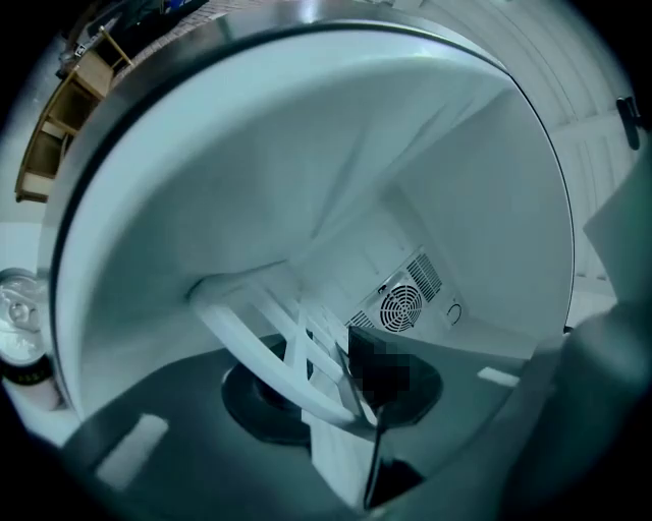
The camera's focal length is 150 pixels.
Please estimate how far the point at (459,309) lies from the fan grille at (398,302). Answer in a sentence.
The real-world distance between the point at (459,309) and the fan grille at (398,302) is approximately 6.8in.
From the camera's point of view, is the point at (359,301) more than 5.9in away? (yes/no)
Yes
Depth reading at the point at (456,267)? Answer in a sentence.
From the viewpoint of this photo, the point at (456,267) is 9.2in away.
